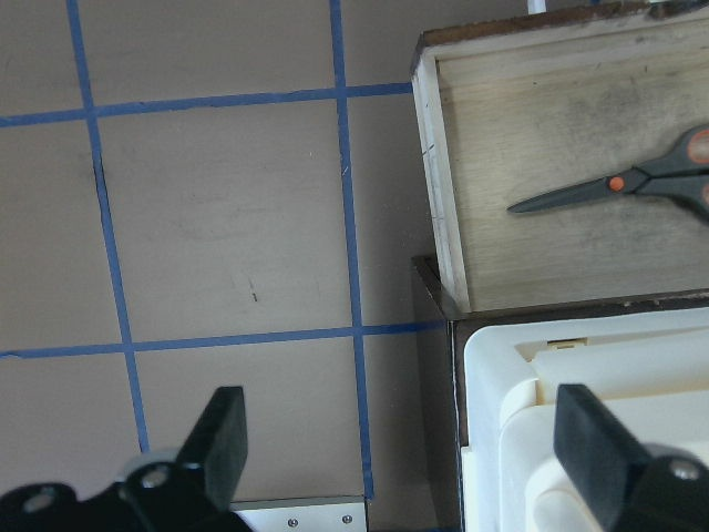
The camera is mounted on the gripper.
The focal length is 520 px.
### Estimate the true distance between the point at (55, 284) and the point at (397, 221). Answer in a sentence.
I get 35 centimetres.

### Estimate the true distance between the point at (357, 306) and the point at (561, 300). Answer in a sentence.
I get 21 centimetres.

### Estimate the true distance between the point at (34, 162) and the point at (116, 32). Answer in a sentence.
I get 15 centimetres.

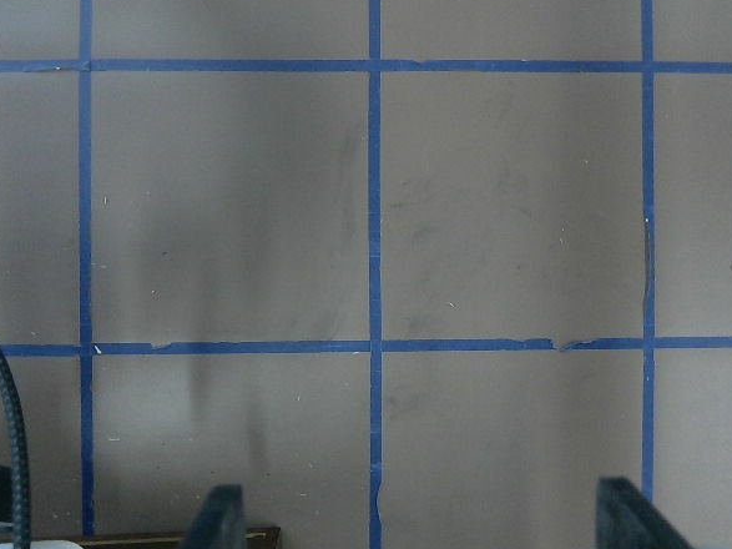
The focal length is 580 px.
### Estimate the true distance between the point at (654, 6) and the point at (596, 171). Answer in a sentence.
I get 15 centimetres.

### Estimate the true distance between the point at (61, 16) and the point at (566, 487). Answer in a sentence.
I get 59 centimetres.

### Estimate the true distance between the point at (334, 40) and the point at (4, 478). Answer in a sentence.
I get 39 centimetres.

